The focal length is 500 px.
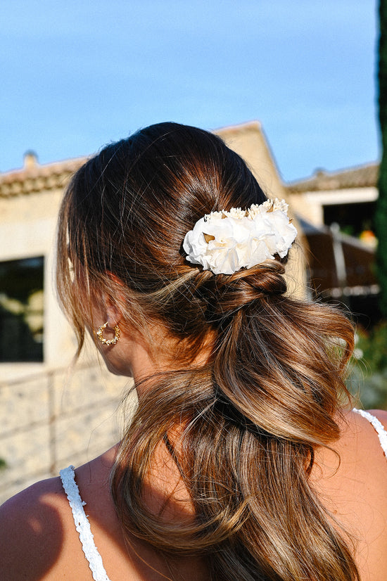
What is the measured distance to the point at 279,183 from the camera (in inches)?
307

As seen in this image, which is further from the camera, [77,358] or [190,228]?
[77,358]

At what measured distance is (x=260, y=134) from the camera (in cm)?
682

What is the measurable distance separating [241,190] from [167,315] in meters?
0.37

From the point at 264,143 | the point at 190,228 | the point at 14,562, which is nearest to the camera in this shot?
the point at 14,562

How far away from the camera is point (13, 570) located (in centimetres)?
97

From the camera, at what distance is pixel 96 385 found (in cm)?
641

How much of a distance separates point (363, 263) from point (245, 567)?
1029 centimetres

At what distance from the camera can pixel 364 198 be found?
1455cm

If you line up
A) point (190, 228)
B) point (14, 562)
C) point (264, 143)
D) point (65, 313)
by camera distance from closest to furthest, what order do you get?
1. point (14, 562)
2. point (190, 228)
3. point (65, 313)
4. point (264, 143)

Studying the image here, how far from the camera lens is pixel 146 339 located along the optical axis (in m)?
1.25

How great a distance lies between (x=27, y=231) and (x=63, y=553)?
6.86 metres

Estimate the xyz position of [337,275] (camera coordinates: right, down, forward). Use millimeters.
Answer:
(2889, -304, 10039)

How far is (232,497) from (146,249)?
0.58 meters

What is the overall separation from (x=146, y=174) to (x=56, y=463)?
485 centimetres

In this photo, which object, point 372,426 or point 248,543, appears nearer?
point 248,543

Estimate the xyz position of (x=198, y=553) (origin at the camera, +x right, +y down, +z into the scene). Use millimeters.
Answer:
(9, 526, 999)

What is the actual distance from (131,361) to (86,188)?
47 cm

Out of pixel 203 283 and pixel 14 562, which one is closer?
pixel 14 562

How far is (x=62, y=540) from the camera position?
3.23ft

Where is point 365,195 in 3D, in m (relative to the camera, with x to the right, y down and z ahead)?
(5.01, -2.75, 14.55)

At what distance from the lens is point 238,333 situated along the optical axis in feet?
3.84

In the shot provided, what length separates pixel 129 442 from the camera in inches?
43.3
